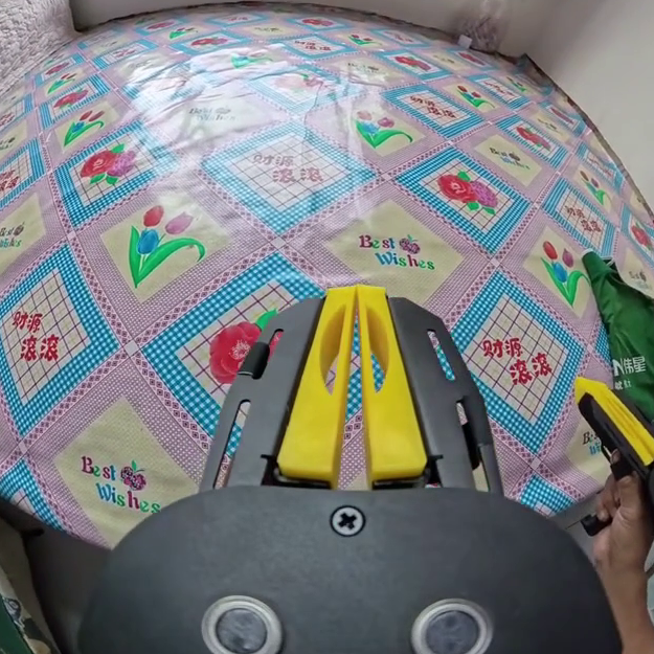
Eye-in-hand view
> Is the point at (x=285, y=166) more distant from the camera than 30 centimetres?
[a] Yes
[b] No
a
